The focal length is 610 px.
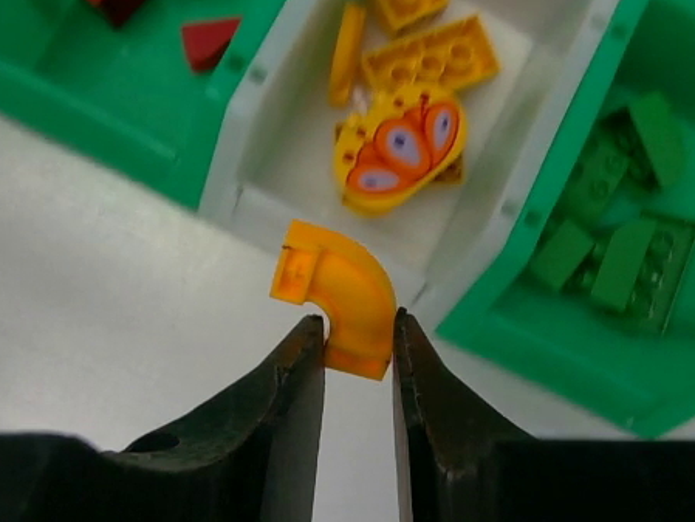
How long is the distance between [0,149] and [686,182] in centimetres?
35.5

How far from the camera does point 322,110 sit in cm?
31.0

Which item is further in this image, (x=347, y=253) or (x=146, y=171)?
(x=146, y=171)

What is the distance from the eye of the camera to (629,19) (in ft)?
0.809

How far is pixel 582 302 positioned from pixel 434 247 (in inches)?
3.24

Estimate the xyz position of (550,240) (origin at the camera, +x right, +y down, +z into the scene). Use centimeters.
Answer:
(9.7, -1.0, 28.5)

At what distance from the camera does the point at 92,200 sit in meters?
0.302

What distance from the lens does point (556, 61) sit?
0.856 ft

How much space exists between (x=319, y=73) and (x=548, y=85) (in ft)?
0.372

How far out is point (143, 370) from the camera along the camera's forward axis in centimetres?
29.9

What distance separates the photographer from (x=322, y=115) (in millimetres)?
310

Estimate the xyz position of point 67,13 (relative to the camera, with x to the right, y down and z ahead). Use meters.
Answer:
(-0.137, -0.122, 0.302)

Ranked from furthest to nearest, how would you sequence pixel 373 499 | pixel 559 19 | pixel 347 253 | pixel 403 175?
pixel 559 19 > pixel 403 175 > pixel 347 253 > pixel 373 499

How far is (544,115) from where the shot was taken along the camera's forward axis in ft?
0.798

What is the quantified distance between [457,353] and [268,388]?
227 mm

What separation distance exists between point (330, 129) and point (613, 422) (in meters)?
0.201

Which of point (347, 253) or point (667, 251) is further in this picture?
point (667, 251)

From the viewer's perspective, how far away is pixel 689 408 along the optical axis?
264mm

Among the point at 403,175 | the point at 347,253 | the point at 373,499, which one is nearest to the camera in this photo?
the point at 373,499

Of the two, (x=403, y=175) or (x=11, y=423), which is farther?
(x=11, y=423)

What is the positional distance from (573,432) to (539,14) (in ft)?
0.711

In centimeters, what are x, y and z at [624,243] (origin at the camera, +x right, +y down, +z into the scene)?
(13.4, -0.8, 28.8)

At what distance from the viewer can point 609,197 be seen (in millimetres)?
300
